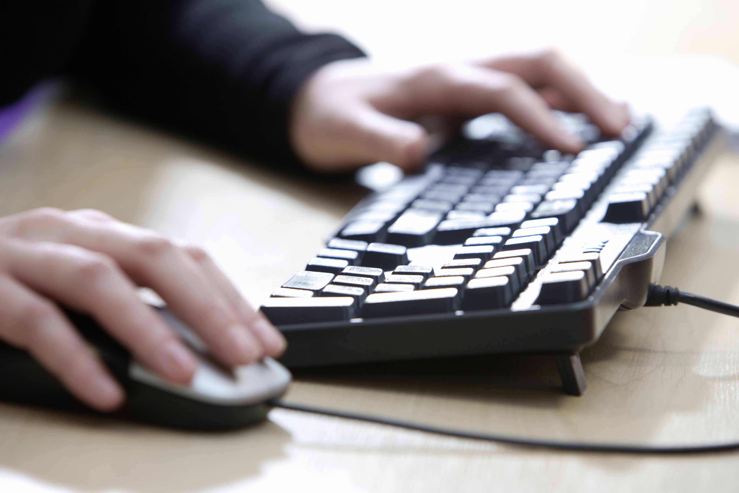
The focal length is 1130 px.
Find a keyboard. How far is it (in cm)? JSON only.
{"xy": [501, 245], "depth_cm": 60.6}
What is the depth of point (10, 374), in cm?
52.2
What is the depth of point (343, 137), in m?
0.849
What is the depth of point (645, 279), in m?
0.581
